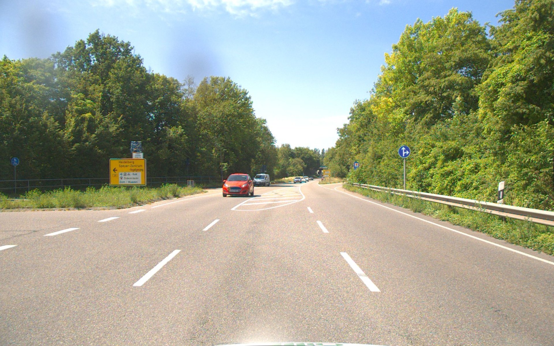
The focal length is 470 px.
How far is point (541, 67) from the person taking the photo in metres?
15.7

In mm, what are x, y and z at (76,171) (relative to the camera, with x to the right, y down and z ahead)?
(-17383, 74, 39536)

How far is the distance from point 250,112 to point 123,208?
52.6m

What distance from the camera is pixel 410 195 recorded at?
68.5ft

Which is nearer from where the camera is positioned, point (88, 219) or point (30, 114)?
point (88, 219)

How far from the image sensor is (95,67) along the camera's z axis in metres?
47.0

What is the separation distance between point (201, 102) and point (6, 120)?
126 feet

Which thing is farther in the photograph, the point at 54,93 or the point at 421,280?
the point at 54,93

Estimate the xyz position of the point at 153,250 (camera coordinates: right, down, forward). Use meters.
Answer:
(-2.47, 1.47, 8.96)

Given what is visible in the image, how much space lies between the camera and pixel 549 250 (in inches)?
360

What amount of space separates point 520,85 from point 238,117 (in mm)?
53233

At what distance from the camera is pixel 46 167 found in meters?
37.3

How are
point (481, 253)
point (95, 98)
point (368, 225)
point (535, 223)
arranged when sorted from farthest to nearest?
point (95, 98)
point (368, 225)
point (535, 223)
point (481, 253)

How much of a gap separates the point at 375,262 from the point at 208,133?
5771cm

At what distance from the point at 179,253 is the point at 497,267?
18.1 feet

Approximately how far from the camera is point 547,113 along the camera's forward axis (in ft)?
54.3

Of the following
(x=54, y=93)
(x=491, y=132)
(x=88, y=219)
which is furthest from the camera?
(x=54, y=93)

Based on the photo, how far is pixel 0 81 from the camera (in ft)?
113

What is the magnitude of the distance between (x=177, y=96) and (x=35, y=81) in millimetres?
20701

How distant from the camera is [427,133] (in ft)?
92.5

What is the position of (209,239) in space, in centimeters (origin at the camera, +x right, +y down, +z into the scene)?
(-162, 148, 1043)

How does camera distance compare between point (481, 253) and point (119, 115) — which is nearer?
point (481, 253)

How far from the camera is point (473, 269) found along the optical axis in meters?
7.45
